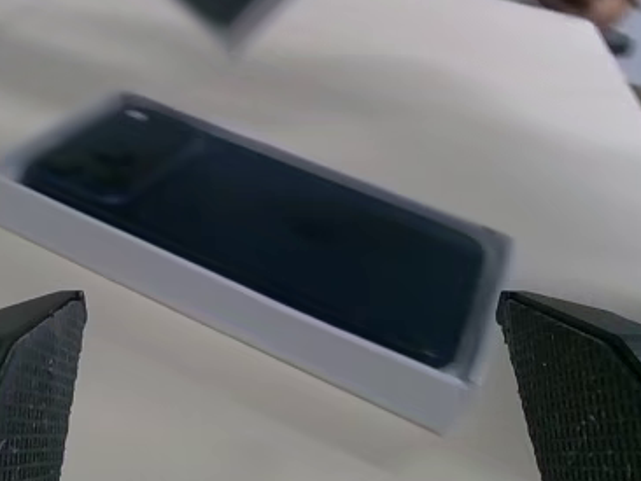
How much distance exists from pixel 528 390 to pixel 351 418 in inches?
4.19

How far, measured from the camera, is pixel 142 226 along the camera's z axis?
210 millimetres

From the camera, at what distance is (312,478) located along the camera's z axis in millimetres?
179

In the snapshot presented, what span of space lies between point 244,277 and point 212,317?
19 mm

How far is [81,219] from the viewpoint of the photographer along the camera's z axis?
0.686 feet

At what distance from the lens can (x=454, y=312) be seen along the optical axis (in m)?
0.22

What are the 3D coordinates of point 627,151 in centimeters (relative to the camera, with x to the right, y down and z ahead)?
(17.3, -5.1, 41.8)

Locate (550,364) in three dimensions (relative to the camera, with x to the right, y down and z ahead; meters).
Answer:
(0.029, 0.016, 0.092)

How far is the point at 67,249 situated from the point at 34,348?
15.0 centimetres

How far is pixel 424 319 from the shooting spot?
20.8 cm

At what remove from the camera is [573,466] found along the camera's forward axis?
85 mm

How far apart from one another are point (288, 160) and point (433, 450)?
126mm

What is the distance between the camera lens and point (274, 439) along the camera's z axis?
0.611 ft

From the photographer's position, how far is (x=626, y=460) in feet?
0.25

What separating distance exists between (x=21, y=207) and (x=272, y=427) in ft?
0.36

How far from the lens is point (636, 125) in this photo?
1.500ft

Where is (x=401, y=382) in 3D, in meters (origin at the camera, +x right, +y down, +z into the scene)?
(0.022, 0.040, 0.196)
